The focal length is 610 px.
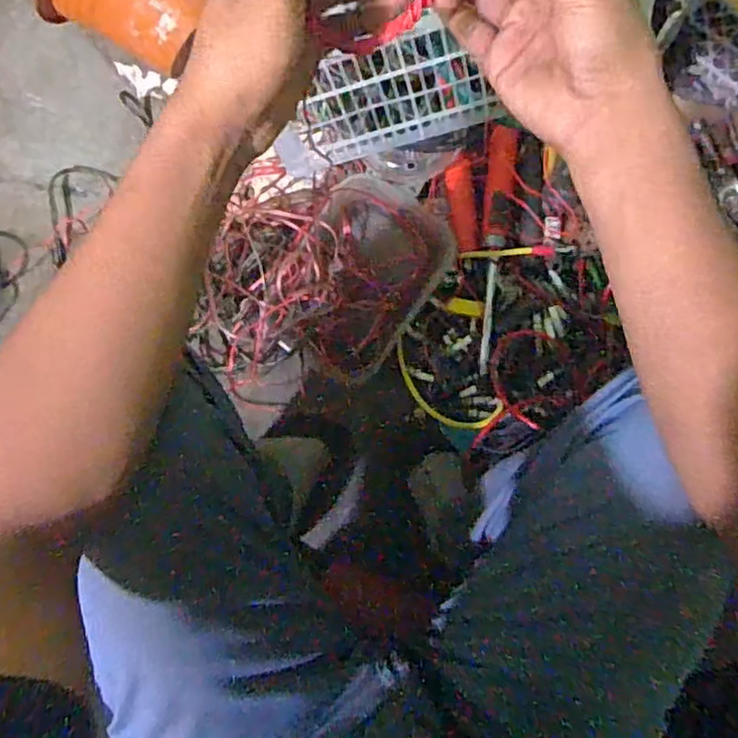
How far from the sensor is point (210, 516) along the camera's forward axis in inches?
18.27

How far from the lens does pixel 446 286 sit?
83.6 cm

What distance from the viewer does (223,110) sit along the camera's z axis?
31.5cm

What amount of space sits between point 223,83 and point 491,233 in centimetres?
56.0

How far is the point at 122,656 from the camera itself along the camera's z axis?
1.320ft

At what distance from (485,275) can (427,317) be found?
0.097 meters

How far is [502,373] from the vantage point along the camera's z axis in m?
0.803

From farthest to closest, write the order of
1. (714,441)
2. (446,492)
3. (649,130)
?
(446,492) > (714,441) > (649,130)

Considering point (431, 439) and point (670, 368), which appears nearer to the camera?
point (670, 368)

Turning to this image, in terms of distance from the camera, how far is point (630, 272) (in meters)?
0.341

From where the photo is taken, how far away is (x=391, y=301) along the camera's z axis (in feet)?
2.724

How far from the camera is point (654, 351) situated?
350 millimetres

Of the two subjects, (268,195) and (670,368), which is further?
(268,195)

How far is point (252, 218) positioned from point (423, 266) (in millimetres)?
241

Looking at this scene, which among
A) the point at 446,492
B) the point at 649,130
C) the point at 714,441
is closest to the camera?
the point at 649,130

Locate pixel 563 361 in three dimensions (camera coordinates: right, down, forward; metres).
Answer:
(0.248, -0.009, 0.776)

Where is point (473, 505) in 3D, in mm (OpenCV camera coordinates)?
(133, 173, 773)

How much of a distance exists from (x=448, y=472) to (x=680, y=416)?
1.511ft

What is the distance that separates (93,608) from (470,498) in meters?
0.493

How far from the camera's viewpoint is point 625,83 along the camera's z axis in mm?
301

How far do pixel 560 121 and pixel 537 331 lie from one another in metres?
0.485

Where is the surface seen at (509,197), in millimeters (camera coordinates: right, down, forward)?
(184, -224, 800)
